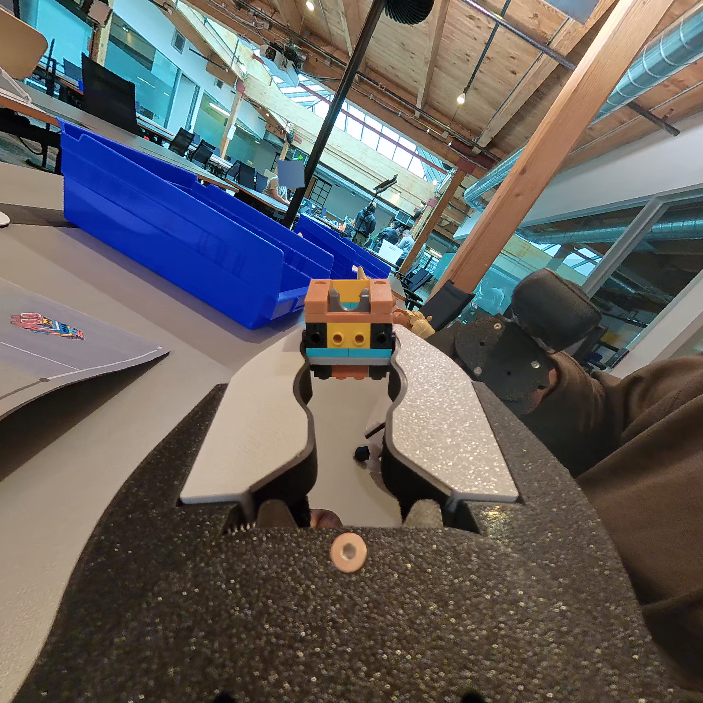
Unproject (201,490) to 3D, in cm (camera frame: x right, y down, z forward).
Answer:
(-3.2, 3.0, 6.4)

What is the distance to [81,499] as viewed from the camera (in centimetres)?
13.2

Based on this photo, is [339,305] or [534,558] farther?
[339,305]

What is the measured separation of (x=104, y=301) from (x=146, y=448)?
6.69 inches

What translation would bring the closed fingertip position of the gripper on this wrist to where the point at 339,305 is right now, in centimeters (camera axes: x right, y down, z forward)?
(-0.4, -0.8, -3.2)

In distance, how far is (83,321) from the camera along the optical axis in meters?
0.220

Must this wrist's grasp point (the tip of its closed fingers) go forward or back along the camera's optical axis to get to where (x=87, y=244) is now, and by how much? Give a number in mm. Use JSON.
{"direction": "forward", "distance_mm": 187}

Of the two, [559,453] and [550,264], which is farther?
[550,264]

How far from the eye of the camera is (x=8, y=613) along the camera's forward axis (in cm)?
9.7

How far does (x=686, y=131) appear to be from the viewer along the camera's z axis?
2.467 metres

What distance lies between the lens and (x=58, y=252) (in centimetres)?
28.8

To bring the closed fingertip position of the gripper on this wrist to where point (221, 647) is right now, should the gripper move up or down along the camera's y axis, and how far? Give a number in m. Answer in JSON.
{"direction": "down", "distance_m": 0.050}

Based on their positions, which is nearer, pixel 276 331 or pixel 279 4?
pixel 276 331

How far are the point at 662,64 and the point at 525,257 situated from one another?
3.150 m

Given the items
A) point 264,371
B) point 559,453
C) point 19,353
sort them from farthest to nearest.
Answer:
point 559,453, point 19,353, point 264,371

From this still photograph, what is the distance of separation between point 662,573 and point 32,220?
0.642m

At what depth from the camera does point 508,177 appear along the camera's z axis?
161.7 cm

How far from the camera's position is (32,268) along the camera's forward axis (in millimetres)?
248

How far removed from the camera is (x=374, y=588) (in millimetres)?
46

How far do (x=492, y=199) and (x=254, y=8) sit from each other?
18.303 ft

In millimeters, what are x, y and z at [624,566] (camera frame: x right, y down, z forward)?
(209, 165, 226)

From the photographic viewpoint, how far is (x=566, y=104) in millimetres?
1402

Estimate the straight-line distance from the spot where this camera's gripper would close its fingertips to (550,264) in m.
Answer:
5.306

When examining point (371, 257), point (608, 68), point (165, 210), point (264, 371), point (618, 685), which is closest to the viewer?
point (618, 685)

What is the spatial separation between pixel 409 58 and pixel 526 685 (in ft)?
19.567

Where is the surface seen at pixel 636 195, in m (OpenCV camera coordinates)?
(2.533, -1.385, 2.621)

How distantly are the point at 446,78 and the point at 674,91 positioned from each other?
109.28 inches
